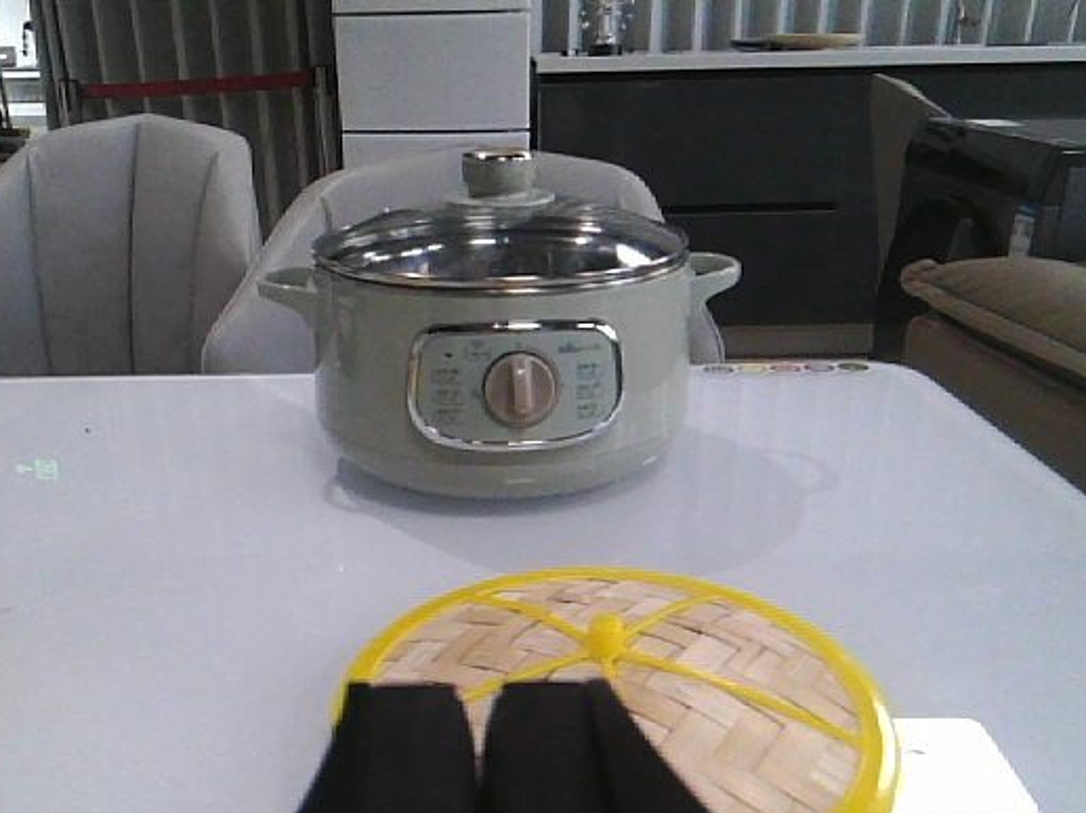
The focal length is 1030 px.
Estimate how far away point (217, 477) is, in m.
0.680
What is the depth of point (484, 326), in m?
0.562
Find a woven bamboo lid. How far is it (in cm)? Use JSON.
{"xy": [757, 709], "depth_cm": 38.7}
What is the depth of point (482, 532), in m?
0.600
